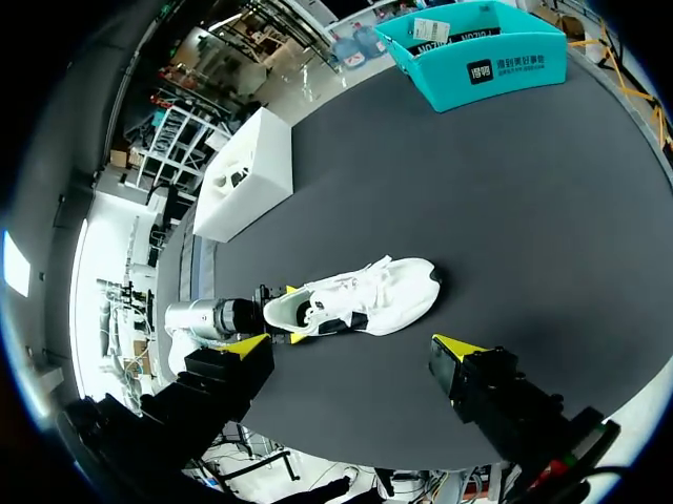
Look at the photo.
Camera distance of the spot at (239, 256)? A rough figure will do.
0.65 m
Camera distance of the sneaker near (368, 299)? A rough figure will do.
0.30 m
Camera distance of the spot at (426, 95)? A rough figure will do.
0.36 m
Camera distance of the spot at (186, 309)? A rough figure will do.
0.40 m
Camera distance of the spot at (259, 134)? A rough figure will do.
0.48 m
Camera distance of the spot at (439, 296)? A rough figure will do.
0.33 m
